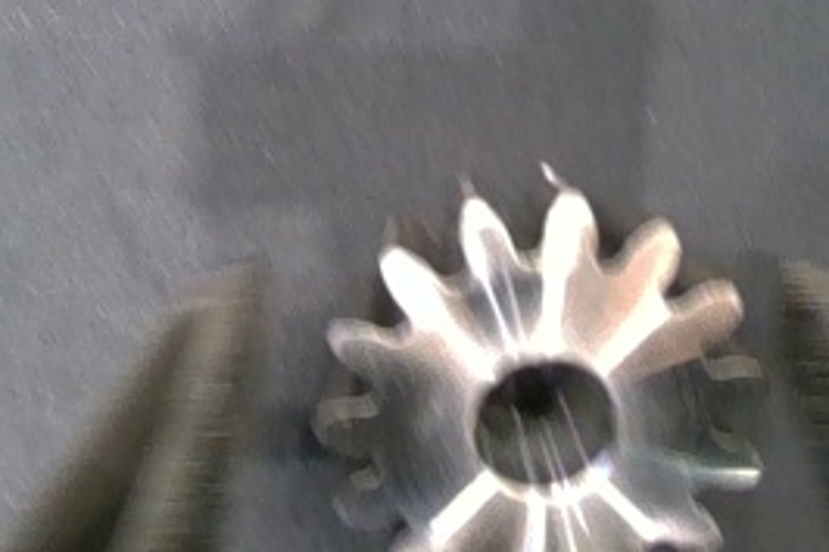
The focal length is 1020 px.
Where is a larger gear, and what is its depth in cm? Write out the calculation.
Location: (537, 431)
Opposite edges: (357, 456), (726, 353)
Size in pixels = sqrt((726 - 357)**2 + (456 - 353)**2) = 383 px
Real size ~ 4.8 cm
Depth = focal length * real size / size in pixels = 1020 * 4.8 / 383 = 12.8 cm
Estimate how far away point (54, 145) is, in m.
0.135
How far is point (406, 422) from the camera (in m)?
0.125
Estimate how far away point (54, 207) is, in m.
0.138
